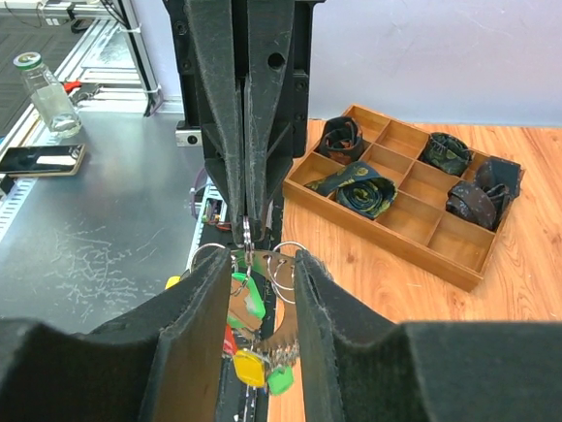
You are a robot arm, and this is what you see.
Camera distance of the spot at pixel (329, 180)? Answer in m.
Around 0.659 m.
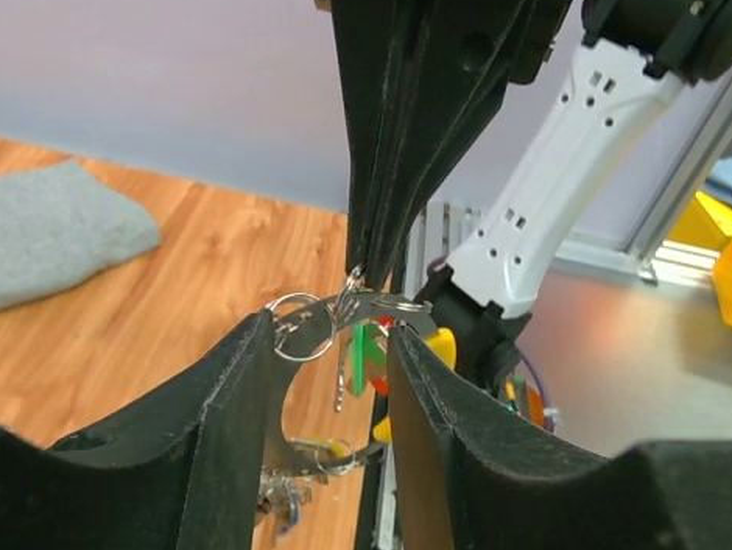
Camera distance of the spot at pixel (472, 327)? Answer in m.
Around 0.471 m.
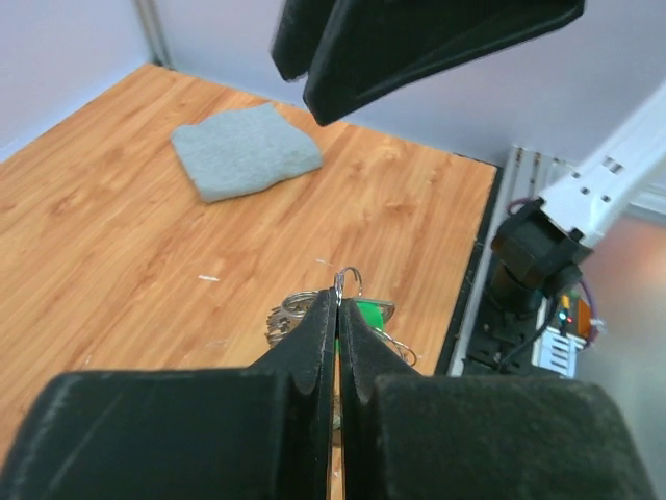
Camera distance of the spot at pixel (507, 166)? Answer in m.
Around 0.668 m.
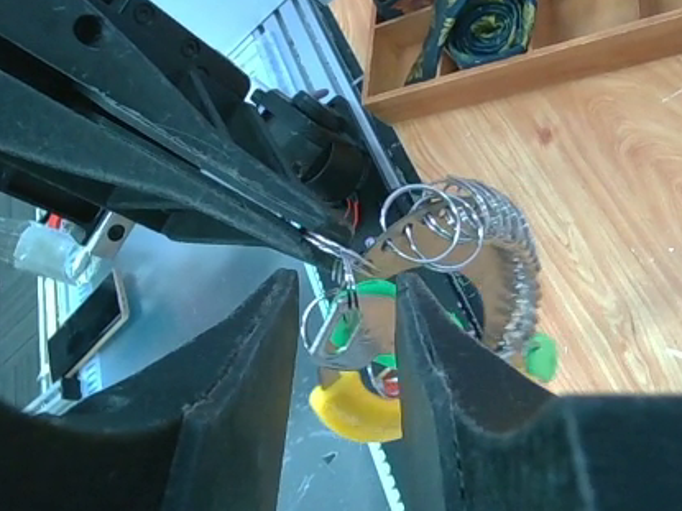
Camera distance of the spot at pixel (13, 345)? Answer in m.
Around 2.750 m.
